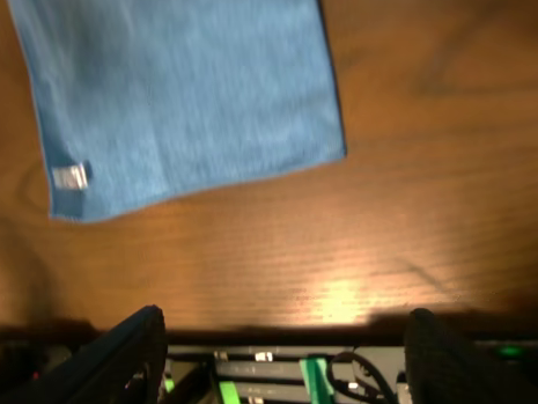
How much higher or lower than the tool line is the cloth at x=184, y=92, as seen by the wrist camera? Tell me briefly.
Moving 0.9 in up aligns it.

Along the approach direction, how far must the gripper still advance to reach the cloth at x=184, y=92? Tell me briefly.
9.9 in more.

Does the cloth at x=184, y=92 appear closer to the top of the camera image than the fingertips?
Yes.

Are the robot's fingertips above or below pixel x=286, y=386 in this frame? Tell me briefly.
The robot's fingertips appear above pixel x=286, y=386 in the frame.

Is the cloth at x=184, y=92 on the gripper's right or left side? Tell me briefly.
The answer is left.

